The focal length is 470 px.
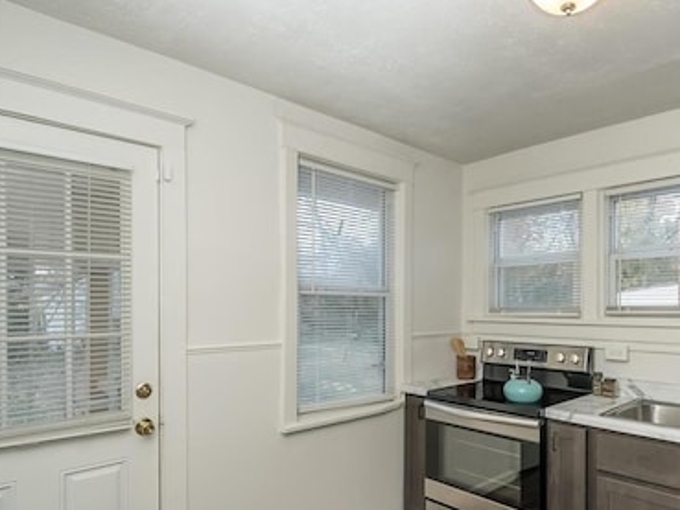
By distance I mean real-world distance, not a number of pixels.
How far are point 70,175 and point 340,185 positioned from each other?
50.9 inches

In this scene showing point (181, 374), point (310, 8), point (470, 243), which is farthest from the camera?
point (470, 243)

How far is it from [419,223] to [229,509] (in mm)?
1998

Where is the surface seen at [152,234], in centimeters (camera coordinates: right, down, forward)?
(-75, -7, 212)

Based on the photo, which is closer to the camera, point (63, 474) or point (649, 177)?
point (63, 474)

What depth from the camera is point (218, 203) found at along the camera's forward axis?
7.59ft

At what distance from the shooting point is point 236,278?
2.33 m

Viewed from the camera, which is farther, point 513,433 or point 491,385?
point 491,385

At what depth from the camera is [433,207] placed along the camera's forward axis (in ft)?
10.7

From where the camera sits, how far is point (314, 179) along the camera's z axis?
2.68 metres

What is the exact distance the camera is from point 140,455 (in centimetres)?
202

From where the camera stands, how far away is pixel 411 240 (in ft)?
10.1

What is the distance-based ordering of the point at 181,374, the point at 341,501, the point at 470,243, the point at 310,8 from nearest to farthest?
the point at 310,8
the point at 181,374
the point at 341,501
the point at 470,243

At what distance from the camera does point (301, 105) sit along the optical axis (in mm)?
2598

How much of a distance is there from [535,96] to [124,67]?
183 cm

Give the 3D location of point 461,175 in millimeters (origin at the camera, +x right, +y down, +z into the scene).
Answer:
(935, -580, 3474)

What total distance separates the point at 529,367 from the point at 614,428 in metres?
0.91

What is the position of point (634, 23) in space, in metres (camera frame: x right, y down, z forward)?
(1.09, -0.85, 1.65)

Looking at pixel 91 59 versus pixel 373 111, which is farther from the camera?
pixel 373 111

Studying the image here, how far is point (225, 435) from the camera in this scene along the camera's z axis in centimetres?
221

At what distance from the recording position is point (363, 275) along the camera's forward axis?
2873mm

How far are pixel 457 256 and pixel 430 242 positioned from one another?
12.2 inches

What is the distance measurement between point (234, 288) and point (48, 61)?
1.07 m
